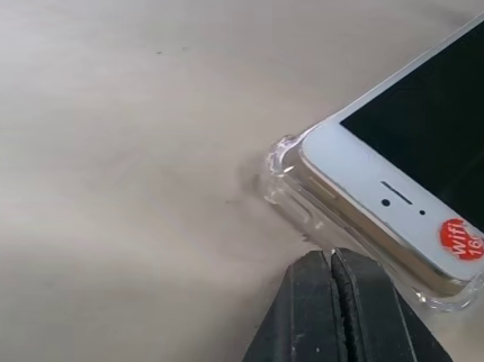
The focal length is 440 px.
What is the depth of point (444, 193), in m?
0.113
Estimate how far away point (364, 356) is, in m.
0.061
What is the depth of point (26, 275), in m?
0.094
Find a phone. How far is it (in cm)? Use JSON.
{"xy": [444, 161], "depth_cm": 12.0}
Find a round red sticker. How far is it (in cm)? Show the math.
Location: (466, 245)
Endpoints: (442, 224), (480, 257)
Size in the image = √((480 − 442)² + (257 − 224)²) = 50 px
Real size ≈ 1.2 cm
Depth = focal length × real size / size in the image = 440 × 1.2 / 50 = 10.6 cm
